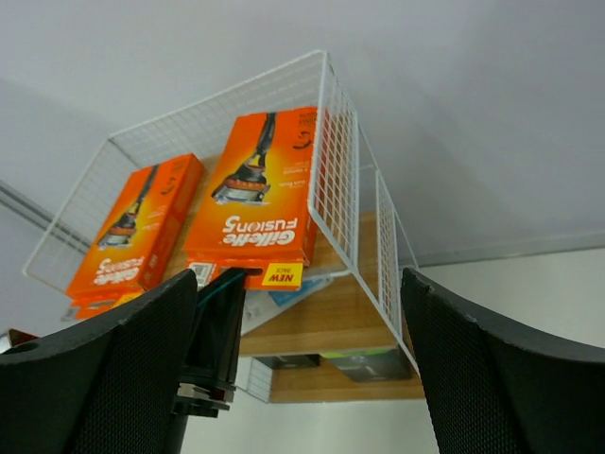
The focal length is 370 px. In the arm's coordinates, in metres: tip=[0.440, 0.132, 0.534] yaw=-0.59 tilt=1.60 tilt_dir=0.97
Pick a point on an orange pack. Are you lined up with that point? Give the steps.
Orange pack: pixel (252, 224)
Where the gripper would land if it went straight down: (358, 353)
Offset right in the picture ≈ -0.071 m
Offset up in the picture ≈ 0.113 m
Picture right, in the arm's axes = (cos(yaw), sin(yaw)) = (cos(-0.59), sin(-0.59)) = (0.831, -0.556)
Picture up, in the arm's axes = (-sin(yaw), cos(yaw)) = (0.556, 0.831)
Move = offset right × picture right + offset up × picture up = -0.071 × (0.831, -0.556) + 0.113 × (0.556, 0.831) = (0.004, 0.133) m
New position = tip + move = (0.440, 0.132) + (0.004, 0.133) = (0.444, 0.265) m
Length of the move = √(0.004² + 0.133²) = 0.133 m
Lined up (within 0.02 m)? 0.133 ≥ 0.02, so no
